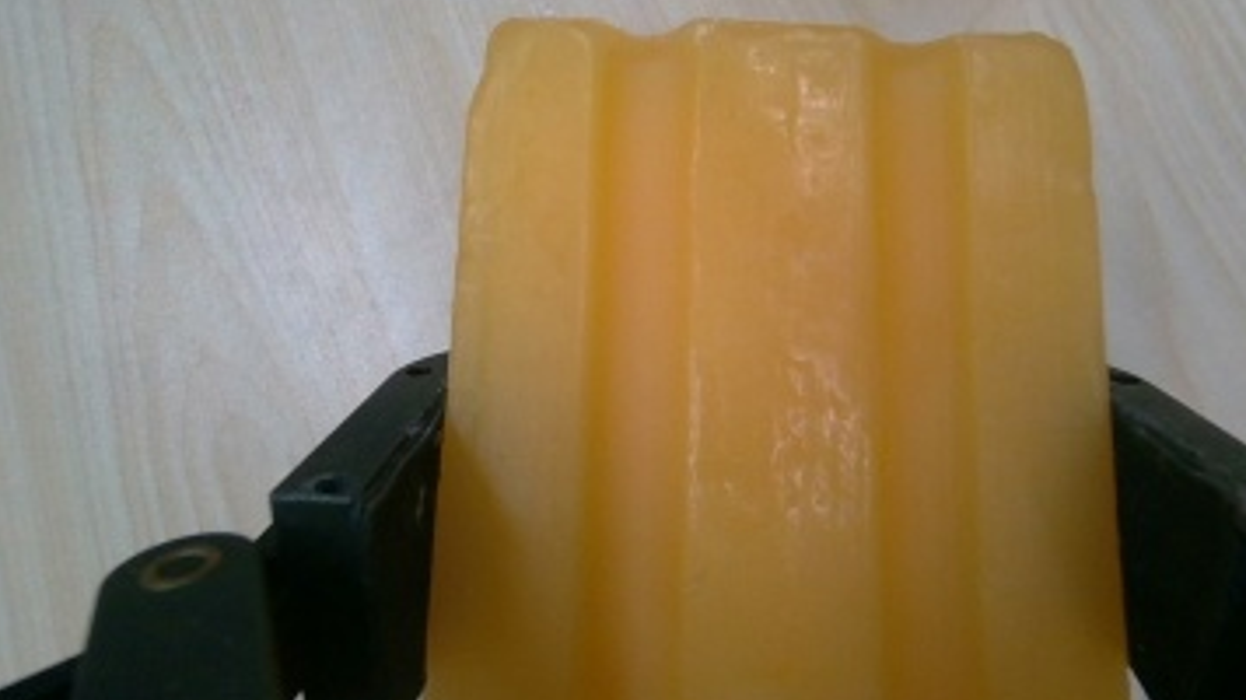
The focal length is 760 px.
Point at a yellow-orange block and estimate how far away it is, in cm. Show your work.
Position in the image: (778, 558)
Edges: (453, 388), (1104, 388)
Apparent span = 1104 - 453 = 651 px
Actual span ~ 6.6 cm
Depth = focal length * actual span / apparent span = 760 * 6.6 / 651 = 7.7 cm
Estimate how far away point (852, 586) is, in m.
0.073
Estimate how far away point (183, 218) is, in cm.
15.9
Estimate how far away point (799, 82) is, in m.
0.081
